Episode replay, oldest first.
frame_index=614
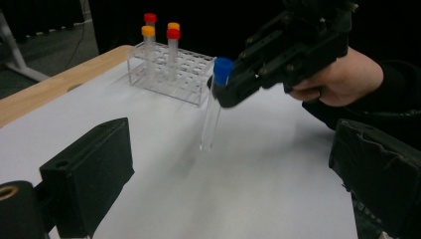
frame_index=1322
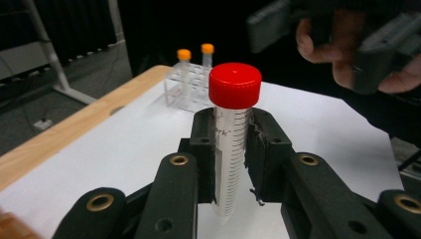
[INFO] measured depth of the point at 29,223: 25.5 cm.
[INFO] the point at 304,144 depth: 37.8 cm.
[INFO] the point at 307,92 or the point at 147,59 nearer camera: The point at 307,92.
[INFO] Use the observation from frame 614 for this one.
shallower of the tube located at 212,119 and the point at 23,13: The tube located at 212,119.
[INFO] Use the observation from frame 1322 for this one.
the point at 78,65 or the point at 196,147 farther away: The point at 78,65.
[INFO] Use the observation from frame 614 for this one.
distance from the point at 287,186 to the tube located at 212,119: 16.2 cm.
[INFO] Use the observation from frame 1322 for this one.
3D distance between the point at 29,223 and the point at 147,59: 139.0 cm.
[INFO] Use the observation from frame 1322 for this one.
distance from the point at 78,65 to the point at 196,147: 240.0 cm.
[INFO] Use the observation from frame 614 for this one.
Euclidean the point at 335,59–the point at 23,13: 245.3 cm.
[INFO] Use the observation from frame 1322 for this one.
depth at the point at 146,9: 131.3 cm.
